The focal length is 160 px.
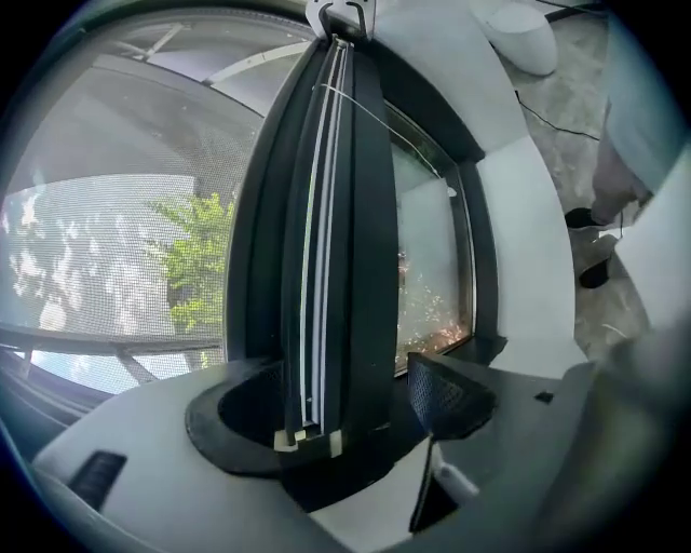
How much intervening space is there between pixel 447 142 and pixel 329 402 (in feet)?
2.681

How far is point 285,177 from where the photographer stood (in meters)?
0.097

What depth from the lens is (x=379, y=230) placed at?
0.520 feet

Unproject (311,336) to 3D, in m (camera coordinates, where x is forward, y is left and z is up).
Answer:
(0.117, 0.027, -0.045)

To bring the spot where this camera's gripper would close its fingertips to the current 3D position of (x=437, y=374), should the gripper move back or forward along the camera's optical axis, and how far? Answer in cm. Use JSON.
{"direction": "back", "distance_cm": 5.0}

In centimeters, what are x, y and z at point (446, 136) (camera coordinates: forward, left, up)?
(44.7, -37.2, 52.4)

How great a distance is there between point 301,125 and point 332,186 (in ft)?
0.207

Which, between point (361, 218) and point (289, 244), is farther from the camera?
point (361, 218)

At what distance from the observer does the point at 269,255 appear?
92mm

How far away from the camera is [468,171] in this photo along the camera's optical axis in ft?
1.690

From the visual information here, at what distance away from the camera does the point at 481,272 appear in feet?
1.587

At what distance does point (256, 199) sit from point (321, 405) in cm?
15.4

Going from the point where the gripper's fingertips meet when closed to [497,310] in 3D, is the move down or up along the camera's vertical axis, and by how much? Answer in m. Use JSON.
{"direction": "down", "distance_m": 0.064}

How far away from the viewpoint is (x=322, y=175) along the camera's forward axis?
106 mm

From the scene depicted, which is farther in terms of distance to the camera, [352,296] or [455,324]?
[455,324]

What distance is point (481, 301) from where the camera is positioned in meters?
0.475

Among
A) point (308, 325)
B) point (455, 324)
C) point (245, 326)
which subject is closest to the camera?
point (245, 326)

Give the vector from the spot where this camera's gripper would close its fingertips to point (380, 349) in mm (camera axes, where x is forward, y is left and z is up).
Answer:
(38, -24, -18)

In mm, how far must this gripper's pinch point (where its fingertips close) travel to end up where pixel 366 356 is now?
35

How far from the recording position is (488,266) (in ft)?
1.531

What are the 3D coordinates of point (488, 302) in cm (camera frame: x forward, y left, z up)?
(45.6, -48.5, -9.3)

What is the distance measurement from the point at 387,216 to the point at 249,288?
132mm

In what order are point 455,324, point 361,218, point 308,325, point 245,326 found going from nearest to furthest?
point 245,326
point 308,325
point 361,218
point 455,324

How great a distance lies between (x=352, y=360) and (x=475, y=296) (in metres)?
0.572

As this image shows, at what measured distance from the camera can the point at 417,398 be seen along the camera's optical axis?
0.075m

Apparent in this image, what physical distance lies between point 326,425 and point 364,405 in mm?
41
